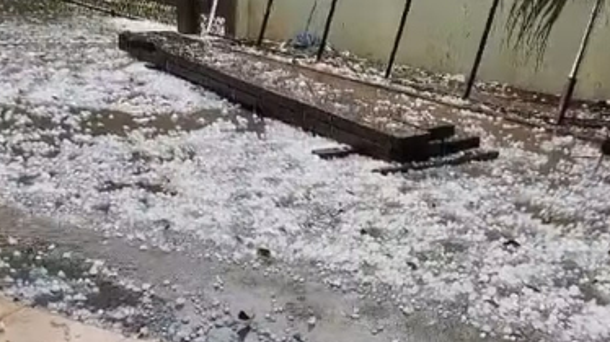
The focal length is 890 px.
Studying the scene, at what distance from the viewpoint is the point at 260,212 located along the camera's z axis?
3.01 m

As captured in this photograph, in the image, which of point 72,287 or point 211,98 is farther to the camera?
point 211,98

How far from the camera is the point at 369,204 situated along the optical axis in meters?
3.12

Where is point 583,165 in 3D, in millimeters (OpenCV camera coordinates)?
(1137, -23, 3606)

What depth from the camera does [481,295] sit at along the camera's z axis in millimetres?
2456

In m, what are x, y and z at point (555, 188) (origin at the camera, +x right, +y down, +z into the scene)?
(0.95, 0.06, 3.34)

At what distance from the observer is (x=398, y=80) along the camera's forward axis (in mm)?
4956

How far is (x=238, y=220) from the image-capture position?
2941 millimetres

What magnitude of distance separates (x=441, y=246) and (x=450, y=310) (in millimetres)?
428

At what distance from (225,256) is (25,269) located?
0.56 m

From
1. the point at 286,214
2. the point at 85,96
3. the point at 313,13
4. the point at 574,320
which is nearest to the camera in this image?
the point at 574,320

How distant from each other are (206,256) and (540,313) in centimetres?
98

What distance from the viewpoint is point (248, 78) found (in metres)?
4.40

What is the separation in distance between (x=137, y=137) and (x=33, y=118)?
54cm

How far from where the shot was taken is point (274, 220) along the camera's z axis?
2.94m

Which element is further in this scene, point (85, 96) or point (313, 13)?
point (313, 13)

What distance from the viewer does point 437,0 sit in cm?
511

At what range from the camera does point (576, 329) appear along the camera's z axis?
7.46 feet

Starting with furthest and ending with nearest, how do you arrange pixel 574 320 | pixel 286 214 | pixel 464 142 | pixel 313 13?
1. pixel 313 13
2. pixel 464 142
3. pixel 286 214
4. pixel 574 320

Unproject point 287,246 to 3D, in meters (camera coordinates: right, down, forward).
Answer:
(-0.05, 0.23, 2.75)

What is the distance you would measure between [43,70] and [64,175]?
5.76ft

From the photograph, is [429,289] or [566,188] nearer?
[429,289]

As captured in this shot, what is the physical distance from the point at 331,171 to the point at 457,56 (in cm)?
193
